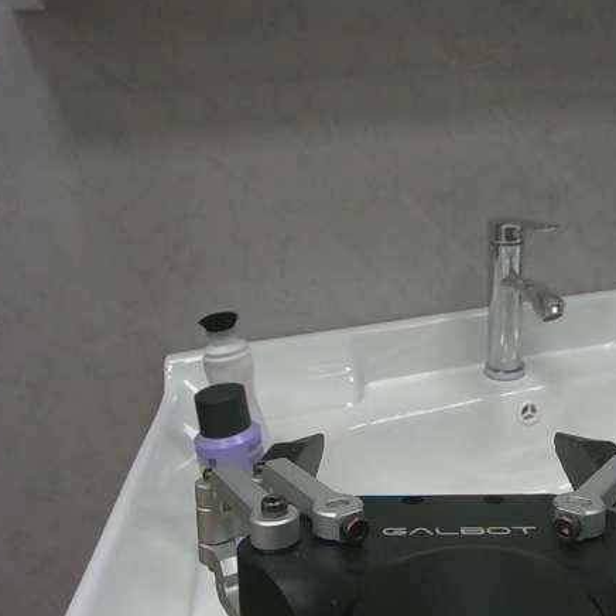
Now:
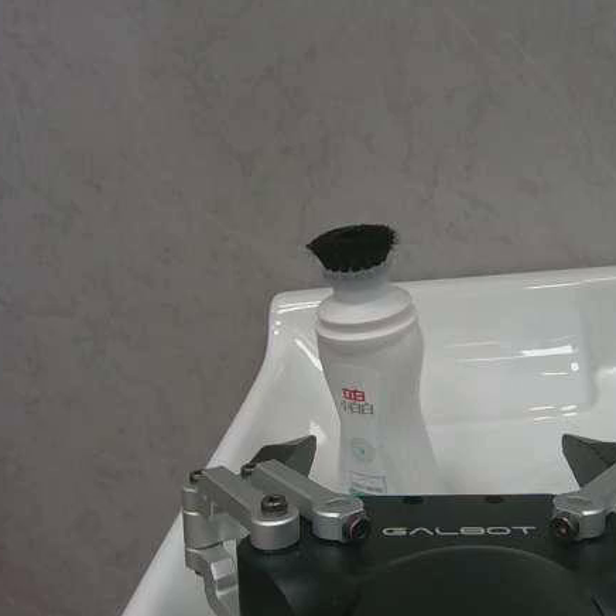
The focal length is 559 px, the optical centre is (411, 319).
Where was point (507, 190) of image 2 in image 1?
[305, 286]
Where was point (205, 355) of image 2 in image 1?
[116, 400]
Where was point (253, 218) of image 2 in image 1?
[150, 309]
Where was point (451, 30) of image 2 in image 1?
[265, 204]
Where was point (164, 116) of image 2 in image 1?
[92, 252]
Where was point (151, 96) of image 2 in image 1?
[84, 241]
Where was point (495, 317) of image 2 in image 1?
[303, 358]
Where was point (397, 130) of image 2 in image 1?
[238, 256]
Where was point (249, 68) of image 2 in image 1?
[147, 225]
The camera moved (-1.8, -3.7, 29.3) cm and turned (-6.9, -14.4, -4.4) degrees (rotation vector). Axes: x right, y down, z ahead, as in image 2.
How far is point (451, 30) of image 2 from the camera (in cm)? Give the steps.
Match in image 1: (265, 204)
Lens distortion: small
With the camera's turn undone = (265, 204) rotated by (6.9, 14.4, 4.4) degrees = (418, 131)
Disparity in y = 131 - 30 = 101 px
Pixels from centre = 131 - 319 = -188 px
Depth = (focal length · move down - pixels from centre · move ahead) / disparity = (559 · (-3.7) - (-188) · 29.3) / 101 = (-2068.3 - (-5508.4)) / 101 = 3440.1 / 101 = 34.1 cm
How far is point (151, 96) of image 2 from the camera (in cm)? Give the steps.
Match in image 1: (84, 241)
Lens distortion: small
With the camera's turn undone = (84, 241) rotated by (6.9, 14.4, 4.4) degrees = (254, 164)
Disparity in x = 254 - 151 = 103 px
Pixels from centre = 254 - 411 = -157 px
Depth = (focal length · move right - pixels from centre · move ahead) / disparity = (559 · (-1.8) - (-157) · 29.3) / 103 = (-1006.2 - (-4600.1)) / 103 = 3593.9 / 103 = 34.9 cm
